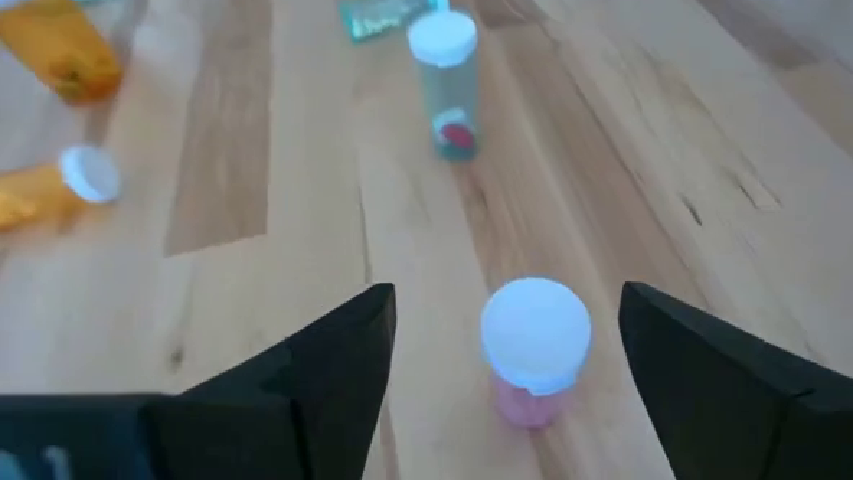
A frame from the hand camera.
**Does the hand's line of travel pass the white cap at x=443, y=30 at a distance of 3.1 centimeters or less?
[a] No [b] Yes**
a

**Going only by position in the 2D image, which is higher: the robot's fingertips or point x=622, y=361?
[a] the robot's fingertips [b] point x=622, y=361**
a

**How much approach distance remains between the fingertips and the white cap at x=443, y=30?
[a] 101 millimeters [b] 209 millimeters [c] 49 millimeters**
a

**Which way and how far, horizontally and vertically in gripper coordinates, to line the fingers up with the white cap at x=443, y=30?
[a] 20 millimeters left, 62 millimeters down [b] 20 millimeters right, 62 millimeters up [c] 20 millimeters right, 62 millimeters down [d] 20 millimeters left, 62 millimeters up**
d

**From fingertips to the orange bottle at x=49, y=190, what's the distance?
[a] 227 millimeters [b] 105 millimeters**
a

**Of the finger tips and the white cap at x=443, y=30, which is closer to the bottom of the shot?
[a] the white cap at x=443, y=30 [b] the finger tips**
b

